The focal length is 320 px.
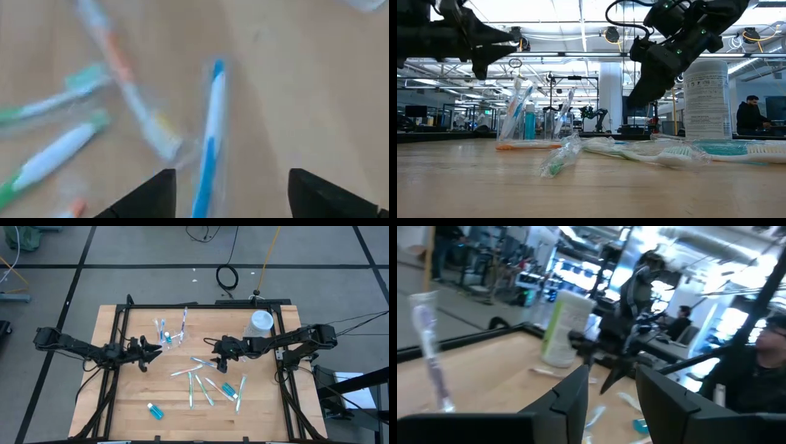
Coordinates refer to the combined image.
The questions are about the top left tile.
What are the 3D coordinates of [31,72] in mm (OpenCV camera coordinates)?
(-124, -28, 247)

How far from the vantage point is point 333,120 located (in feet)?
0.641

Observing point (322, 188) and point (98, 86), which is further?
point (98, 86)

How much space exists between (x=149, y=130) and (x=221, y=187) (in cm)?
6.0

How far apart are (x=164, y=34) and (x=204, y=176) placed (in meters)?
0.117

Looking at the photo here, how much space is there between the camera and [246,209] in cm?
17.7

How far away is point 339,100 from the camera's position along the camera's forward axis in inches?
7.93

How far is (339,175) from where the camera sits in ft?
0.587

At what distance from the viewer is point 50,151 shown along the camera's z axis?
8.24 inches

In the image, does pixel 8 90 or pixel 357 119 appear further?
pixel 8 90

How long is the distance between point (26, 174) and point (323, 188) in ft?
0.614

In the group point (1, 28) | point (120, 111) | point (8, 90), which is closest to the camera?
point (120, 111)

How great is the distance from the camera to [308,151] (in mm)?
188

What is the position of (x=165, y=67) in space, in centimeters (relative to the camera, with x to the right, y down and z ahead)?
(-2.1, -2.9, 23.2)

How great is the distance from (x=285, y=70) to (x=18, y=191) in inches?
7.55

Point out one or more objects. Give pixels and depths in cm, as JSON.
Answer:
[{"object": "orange-and-white toothbrush", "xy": [121, 72], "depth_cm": 23.5}, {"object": "wrapped blue-and-white toothbrush", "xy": [207, 160], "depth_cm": 19.3}]

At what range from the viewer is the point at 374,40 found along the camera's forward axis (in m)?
0.219

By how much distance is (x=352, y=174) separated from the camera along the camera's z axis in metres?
0.178
